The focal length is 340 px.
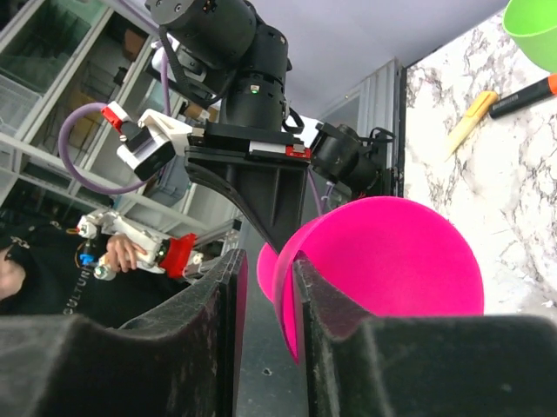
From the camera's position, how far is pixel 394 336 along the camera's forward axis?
0.103 ft

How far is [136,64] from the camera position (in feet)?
7.639

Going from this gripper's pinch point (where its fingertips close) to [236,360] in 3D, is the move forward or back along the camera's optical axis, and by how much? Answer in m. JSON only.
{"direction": "back", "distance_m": 0.033}

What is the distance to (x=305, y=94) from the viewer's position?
862 mm

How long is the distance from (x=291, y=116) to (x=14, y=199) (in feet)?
9.175

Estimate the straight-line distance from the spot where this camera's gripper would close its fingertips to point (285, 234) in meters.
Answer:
0.135

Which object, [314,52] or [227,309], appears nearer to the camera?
[227,309]

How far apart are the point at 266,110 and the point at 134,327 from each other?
24.5 cm

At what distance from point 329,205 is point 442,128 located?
9.97 inches

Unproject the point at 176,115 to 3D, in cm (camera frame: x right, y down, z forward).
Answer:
(-75.3, -68.2, 243.7)

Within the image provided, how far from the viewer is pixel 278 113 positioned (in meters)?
0.295

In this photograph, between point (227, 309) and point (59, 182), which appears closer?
point (227, 309)

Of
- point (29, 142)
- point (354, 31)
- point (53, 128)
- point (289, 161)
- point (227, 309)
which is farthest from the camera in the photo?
point (53, 128)

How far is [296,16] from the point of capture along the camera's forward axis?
68.3cm

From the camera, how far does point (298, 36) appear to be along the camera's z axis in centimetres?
72.4

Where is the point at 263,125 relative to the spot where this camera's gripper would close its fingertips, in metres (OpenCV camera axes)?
(-0.009, -0.090, 0.132)

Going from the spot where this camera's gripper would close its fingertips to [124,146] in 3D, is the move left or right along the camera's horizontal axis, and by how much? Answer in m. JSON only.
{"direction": "left", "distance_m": 0.121}

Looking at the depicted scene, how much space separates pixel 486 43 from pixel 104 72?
2.433 metres

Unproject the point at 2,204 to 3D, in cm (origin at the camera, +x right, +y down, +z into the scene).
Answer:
(-202.4, -4.7, 244.2)

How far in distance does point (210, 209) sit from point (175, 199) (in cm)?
24.1

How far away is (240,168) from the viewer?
0.279 m

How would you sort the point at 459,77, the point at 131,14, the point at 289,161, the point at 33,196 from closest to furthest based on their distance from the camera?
the point at 289,161 < the point at 459,77 < the point at 131,14 < the point at 33,196

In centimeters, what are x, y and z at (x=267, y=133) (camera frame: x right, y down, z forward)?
(-1.1, -6.2, 27.0)

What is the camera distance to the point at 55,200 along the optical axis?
8.782 ft

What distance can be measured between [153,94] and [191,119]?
0.324m

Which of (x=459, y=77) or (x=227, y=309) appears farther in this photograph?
(x=459, y=77)

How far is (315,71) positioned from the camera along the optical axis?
79.8 centimetres
